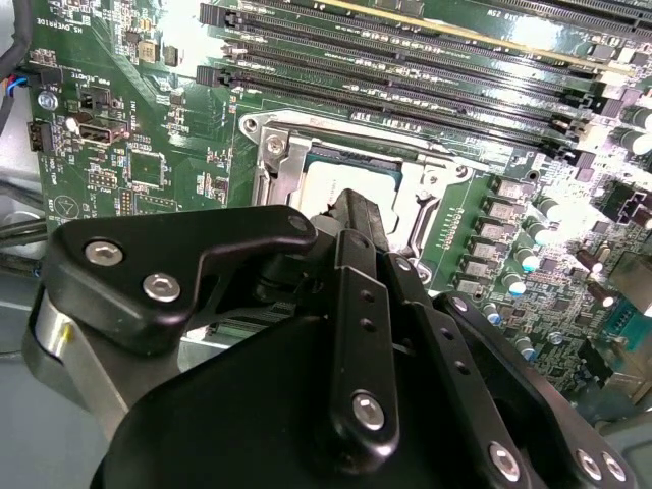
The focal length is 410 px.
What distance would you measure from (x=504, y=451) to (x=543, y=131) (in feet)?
0.463

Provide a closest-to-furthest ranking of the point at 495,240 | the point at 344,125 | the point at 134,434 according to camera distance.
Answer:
the point at 134,434
the point at 344,125
the point at 495,240

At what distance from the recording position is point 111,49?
0.163m

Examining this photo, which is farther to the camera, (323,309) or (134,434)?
(323,309)

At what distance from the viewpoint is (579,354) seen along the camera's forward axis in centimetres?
22.2

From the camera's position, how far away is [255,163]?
182 millimetres

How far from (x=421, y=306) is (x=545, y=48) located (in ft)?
0.394

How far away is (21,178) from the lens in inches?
8.20

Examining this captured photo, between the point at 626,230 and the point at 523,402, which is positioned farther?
the point at 626,230

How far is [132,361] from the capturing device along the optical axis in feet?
0.233

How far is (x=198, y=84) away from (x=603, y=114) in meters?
0.159

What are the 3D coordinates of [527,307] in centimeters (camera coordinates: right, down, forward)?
(10.6, 3.5, 21.1)

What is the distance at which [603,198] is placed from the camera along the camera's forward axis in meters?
0.182

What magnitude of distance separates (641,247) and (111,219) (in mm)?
223

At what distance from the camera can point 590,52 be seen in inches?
6.09

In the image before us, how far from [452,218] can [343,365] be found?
13.6 cm

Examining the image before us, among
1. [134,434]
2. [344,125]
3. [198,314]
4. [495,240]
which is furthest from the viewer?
[495,240]

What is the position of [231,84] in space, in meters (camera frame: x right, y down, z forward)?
(-0.038, -0.064, 0.163)

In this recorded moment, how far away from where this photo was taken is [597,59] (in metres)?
0.156

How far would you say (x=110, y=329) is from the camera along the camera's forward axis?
0.230 feet

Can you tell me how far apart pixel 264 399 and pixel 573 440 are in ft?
0.219

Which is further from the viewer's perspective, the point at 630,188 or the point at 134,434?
the point at 630,188

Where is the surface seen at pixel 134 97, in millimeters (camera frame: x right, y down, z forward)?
(-81, -62, 171)
